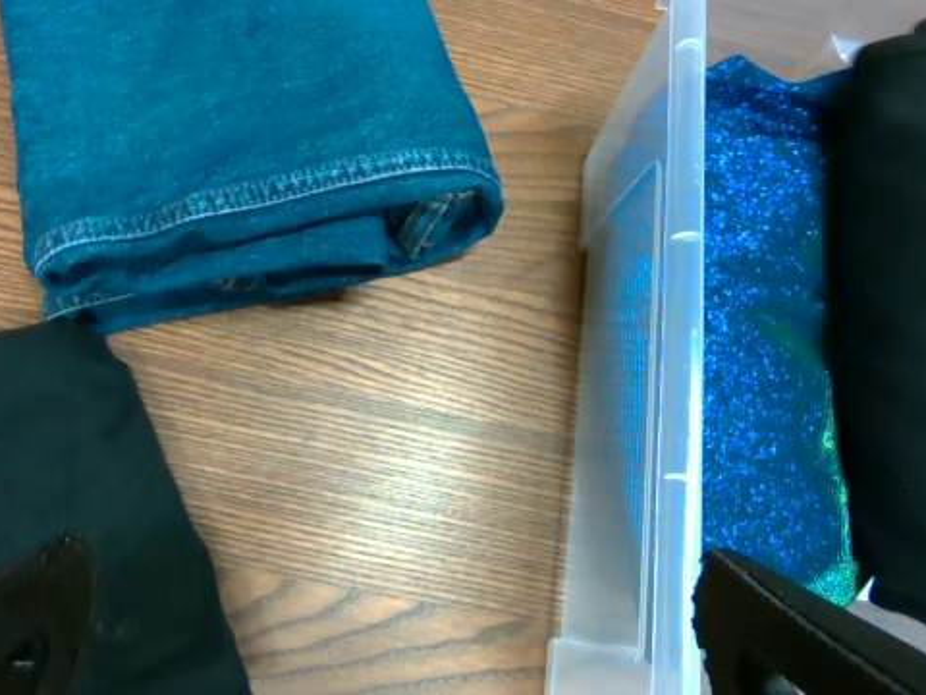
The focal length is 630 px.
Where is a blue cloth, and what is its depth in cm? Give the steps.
Location: (255, 161)
Edge pixels: (20, 169), (477, 123)
Size in pixels = √((477 − 20)² + (169 − 123)²) = 459 px
Real size ≈ 20.1 cm
Depth = focal length × real size / size in pixels = 630 × 20.1 / 459 = 27.6 cm
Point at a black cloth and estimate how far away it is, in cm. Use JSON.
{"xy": [27, 464], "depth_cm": 25.5}
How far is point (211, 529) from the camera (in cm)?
28.8
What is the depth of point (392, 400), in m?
0.315
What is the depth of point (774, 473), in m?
0.293
